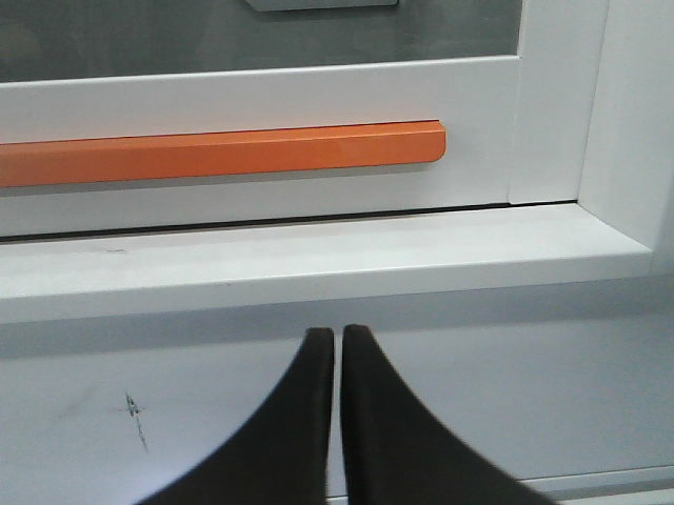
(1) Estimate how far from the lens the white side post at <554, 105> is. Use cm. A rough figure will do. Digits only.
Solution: 34
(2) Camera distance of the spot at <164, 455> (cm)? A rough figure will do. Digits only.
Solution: 38
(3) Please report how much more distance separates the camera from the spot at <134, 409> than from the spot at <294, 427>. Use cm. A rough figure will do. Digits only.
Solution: 29
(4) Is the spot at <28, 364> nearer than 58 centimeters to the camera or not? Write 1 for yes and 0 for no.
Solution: 1
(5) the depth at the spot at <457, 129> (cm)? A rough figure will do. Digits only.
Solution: 35
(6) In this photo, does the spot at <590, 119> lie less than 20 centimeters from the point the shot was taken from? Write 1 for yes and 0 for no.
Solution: 0
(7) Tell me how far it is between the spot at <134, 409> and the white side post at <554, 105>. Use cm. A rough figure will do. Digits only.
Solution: 35
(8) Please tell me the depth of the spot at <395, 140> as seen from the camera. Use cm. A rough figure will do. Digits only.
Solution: 34
